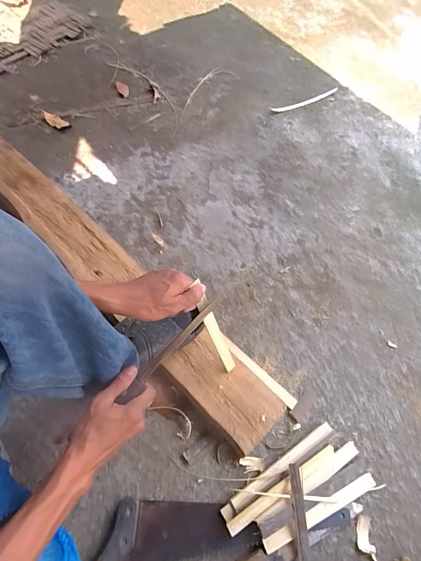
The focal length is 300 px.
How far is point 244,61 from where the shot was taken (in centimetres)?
111.9

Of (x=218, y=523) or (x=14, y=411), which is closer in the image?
(x=218, y=523)

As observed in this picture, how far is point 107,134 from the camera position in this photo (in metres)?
0.940

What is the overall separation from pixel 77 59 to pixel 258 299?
1.099 meters

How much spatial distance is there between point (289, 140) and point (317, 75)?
361 mm

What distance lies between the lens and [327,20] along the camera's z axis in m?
1.270

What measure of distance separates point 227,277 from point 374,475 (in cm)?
49.4

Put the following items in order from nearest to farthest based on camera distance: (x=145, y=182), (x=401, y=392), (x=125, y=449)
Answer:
(x=125, y=449)
(x=401, y=392)
(x=145, y=182)

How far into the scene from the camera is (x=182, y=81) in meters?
1.071

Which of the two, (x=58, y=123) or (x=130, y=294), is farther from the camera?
(x=58, y=123)

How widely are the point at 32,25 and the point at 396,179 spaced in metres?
1.384

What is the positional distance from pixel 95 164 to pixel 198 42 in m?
0.706

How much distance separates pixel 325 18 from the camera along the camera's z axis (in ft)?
4.152

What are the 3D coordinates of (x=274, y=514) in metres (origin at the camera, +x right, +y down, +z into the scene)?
(0.106, 0.385, 0.471)

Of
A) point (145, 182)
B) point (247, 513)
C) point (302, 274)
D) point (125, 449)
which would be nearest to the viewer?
point (247, 513)

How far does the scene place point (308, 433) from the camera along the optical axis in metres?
0.563

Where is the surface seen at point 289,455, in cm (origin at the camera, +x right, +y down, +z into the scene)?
(14.5, 32.3, 53.2)

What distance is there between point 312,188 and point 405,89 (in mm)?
621

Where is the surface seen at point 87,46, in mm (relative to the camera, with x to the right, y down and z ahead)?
(-450, -855, 1142)

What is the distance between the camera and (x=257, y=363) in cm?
62.8

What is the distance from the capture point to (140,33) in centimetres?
124.0

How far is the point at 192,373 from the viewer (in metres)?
0.570

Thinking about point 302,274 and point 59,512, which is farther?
point 302,274
